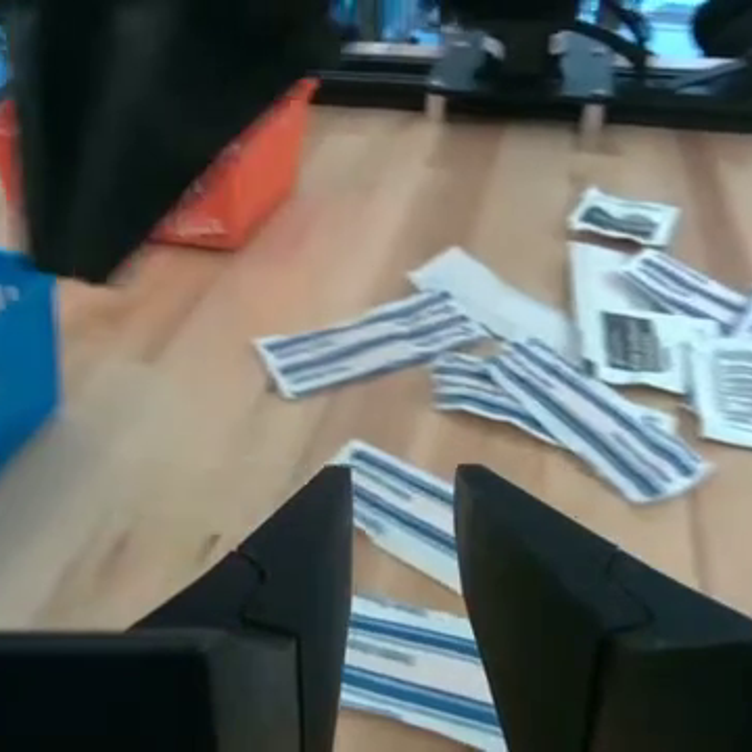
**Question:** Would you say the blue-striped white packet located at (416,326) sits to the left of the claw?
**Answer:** no

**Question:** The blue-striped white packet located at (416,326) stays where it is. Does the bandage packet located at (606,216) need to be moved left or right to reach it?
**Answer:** left

